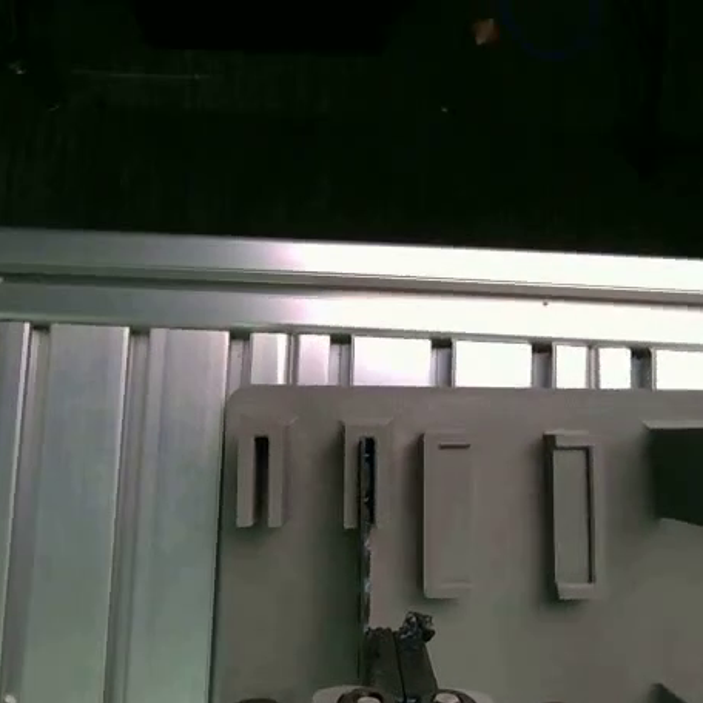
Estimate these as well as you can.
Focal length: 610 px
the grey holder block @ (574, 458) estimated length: 5.9 cm
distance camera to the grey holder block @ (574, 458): 22.2 cm
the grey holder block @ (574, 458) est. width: 1.8 cm
